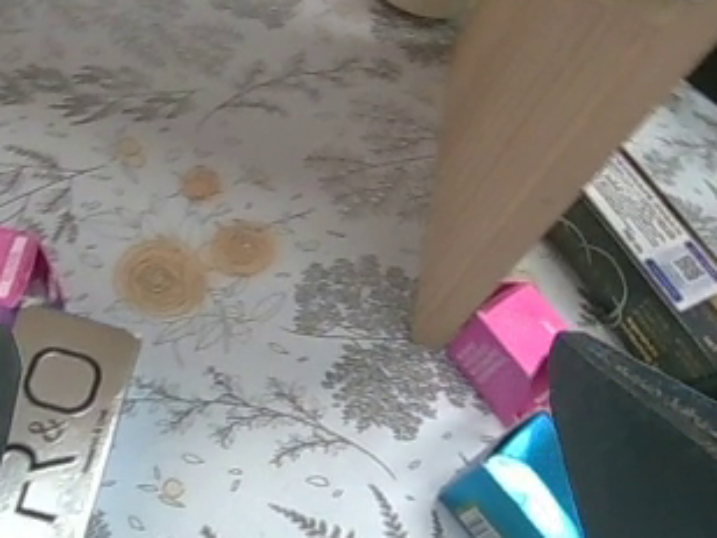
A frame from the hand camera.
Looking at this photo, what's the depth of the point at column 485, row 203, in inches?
about 14.5 in
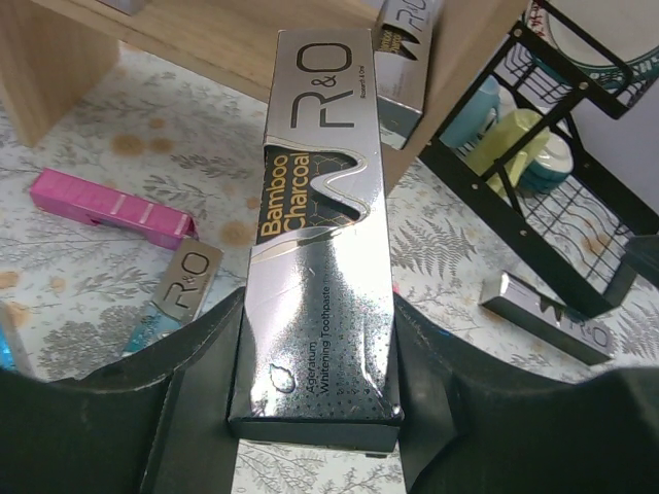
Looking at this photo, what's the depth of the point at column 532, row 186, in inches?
about 26.3 in
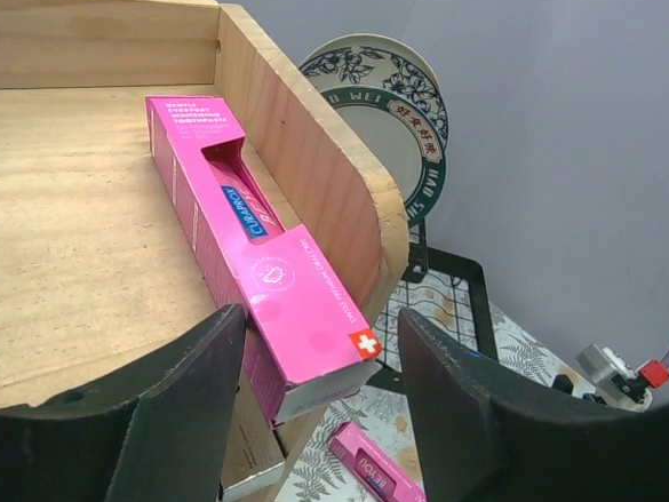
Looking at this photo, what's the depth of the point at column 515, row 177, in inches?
about 30.6 in
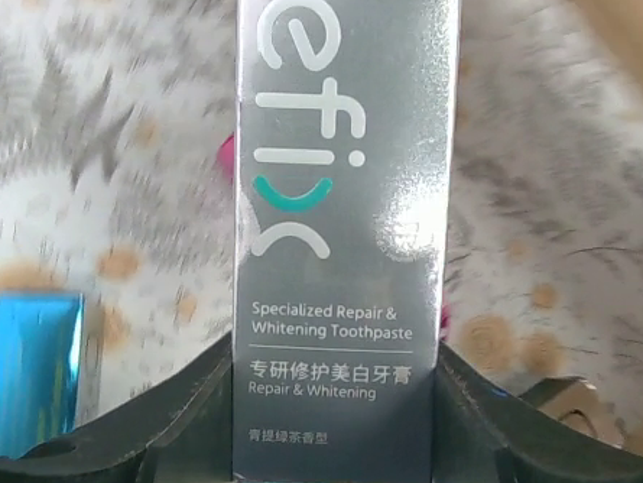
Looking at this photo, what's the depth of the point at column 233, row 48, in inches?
about 14.7 in
